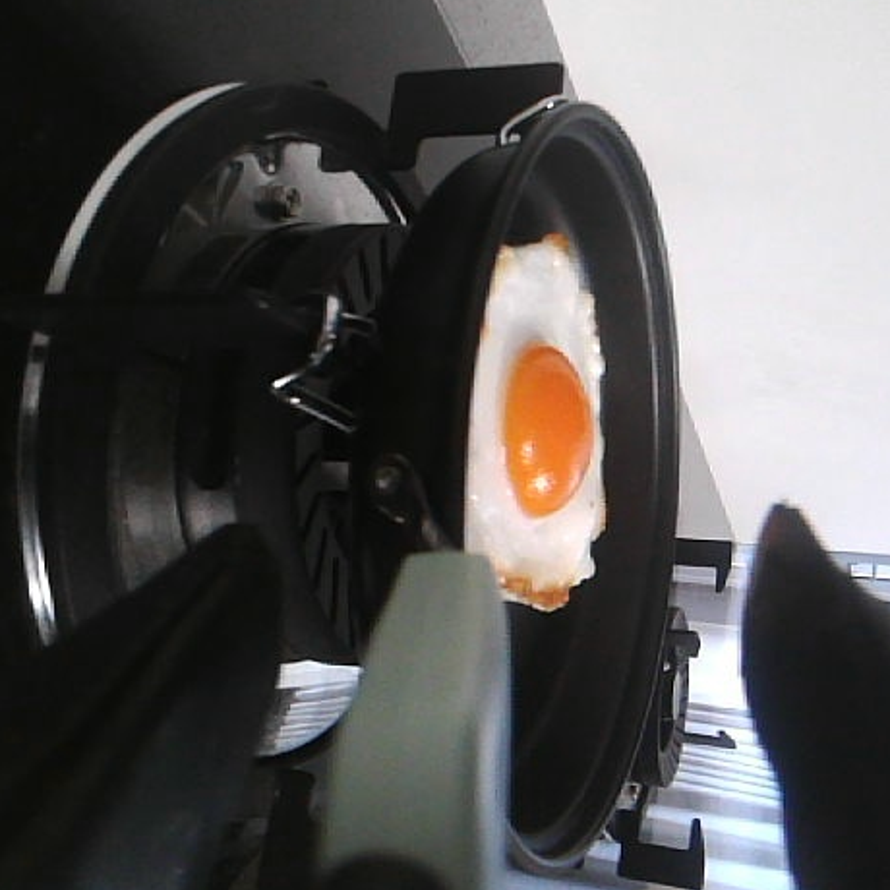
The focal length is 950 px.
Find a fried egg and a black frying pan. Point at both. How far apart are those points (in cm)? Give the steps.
Fried egg: pixel (534, 502), depth ≈ 22.9 cm
Black frying pan: pixel (587, 656), depth ≈ 26.9 cm
Offset in the image plane ≈ 5.1 cm
Depth offset = 26.9 - 22.9 = 4.0 cm
Distance = √(offset in the image plane² + depth offset²) = √(5.1² + 4.0²) = 6.5 cm
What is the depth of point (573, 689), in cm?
26.2
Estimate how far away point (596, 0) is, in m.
0.436
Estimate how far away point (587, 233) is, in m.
0.256
